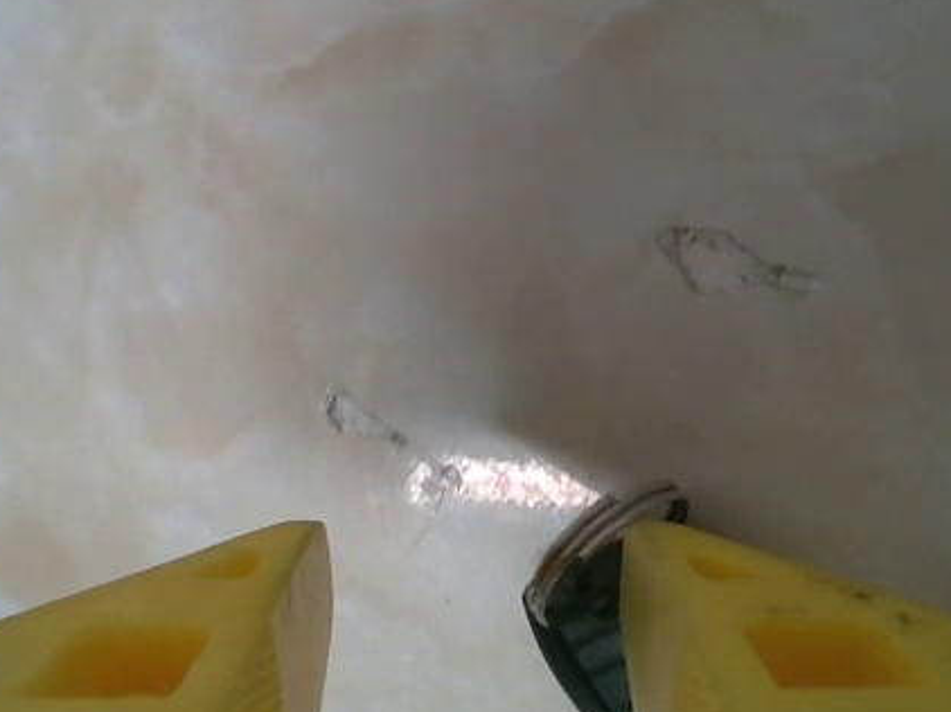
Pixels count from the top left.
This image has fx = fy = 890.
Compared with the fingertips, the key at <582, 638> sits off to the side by 0.5in to the right.
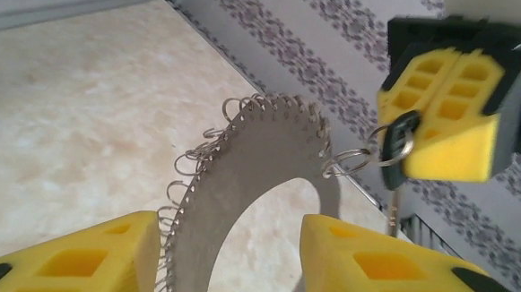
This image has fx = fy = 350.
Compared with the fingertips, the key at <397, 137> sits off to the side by 2.7in to the right.
